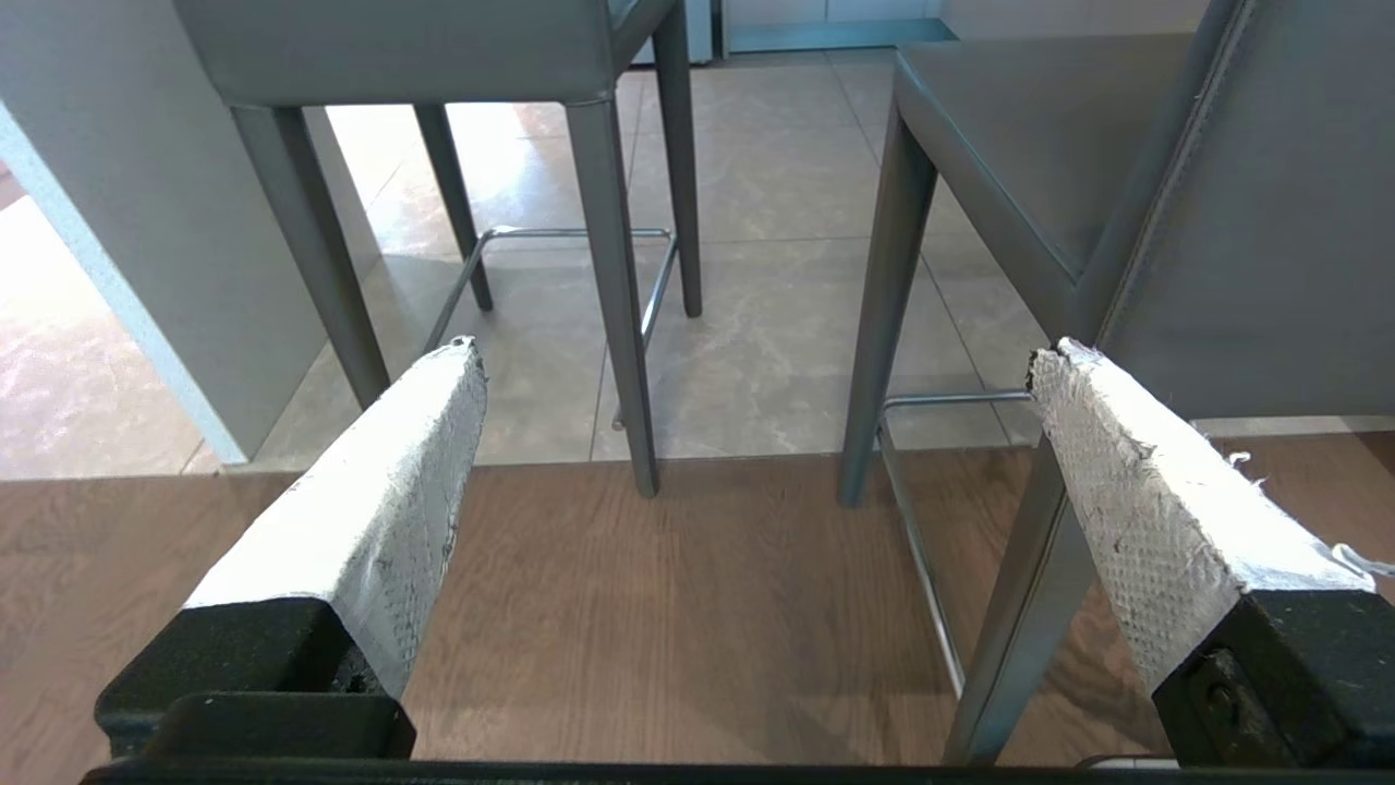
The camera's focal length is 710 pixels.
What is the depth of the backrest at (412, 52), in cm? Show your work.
Actual size ≈ 36.2 cm
Endpoints: (198, 52), (610, 52)
Size in pixels = 610 - 198 = 412 px
Distance = focal length · actual size / size in pixels = 710 · 36.2 / 412 = 62.4 cm
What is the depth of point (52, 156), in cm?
72.3
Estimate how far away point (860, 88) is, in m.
2.02
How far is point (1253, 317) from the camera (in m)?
0.26
